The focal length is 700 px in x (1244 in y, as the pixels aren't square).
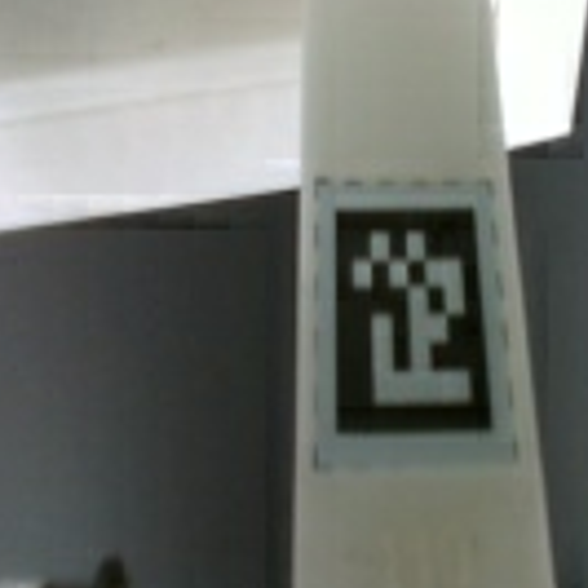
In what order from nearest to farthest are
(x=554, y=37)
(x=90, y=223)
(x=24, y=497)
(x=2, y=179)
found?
(x=554, y=37)
(x=2, y=179)
(x=90, y=223)
(x=24, y=497)

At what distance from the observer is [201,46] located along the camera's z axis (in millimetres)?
165

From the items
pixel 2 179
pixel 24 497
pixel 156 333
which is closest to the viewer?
pixel 2 179

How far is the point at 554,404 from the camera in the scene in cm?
27.7

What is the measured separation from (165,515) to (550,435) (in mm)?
169

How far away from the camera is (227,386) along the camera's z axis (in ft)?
0.902

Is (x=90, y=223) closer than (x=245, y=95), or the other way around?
(x=245, y=95)

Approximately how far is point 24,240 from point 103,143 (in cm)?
7.5

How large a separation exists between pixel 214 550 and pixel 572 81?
221 millimetres

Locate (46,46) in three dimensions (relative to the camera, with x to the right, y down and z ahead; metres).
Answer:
(-0.058, -0.033, 0.173)

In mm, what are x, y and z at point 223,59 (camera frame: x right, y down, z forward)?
(-16, -31, 164)

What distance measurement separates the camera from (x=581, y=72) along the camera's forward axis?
0.653 ft

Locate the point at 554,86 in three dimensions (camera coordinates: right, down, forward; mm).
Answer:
(64, -29, 165)

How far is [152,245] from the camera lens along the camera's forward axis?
240 mm

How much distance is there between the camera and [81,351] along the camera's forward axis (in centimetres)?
26.7

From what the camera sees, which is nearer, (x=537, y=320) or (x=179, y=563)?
(x=537, y=320)

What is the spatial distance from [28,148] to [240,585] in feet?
0.659

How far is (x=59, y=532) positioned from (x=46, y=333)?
0.275 feet

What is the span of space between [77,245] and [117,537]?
4.43 inches

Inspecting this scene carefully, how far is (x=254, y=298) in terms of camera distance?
9.86 inches

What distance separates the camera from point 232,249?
0.785 ft

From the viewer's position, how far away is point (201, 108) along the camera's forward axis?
0.561 ft

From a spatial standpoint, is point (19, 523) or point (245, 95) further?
point (19, 523)
